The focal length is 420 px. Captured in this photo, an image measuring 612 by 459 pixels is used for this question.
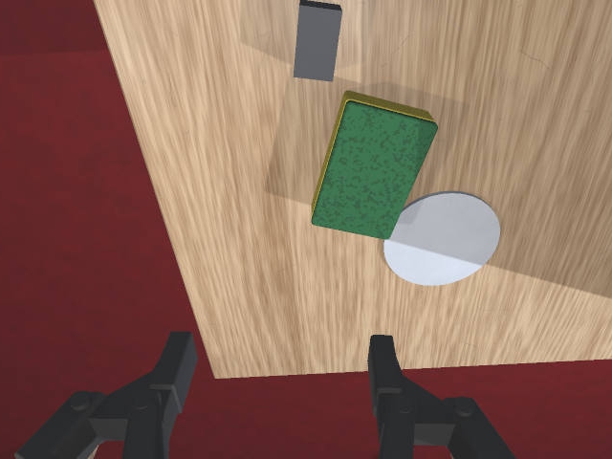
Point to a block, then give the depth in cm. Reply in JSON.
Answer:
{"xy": [316, 40], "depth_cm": 24.6}

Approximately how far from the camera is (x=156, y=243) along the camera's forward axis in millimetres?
1326

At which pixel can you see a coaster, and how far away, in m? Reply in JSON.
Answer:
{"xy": [442, 238], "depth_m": 0.355}

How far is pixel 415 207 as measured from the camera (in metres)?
0.337

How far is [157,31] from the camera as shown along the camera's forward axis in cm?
26.8

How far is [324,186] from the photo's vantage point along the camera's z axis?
0.300 m

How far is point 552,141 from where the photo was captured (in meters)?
0.307

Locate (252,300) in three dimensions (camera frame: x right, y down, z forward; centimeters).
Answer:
(-5.0, 6.8, 40.4)

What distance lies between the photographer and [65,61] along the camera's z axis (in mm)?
1017

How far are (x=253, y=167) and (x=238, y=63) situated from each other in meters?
0.076

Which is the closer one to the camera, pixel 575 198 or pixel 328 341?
pixel 575 198

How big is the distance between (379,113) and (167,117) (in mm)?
148

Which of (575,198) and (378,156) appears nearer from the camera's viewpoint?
(378,156)

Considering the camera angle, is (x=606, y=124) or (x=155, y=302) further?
(x=155, y=302)

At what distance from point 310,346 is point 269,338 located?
0.145ft

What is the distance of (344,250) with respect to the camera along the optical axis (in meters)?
0.368

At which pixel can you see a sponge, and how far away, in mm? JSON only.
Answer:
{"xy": [371, 164], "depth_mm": 289}

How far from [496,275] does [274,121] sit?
9.73 inches

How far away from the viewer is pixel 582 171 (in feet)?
1.053

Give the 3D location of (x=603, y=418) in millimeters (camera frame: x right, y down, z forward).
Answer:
(1382, 876, 1894)
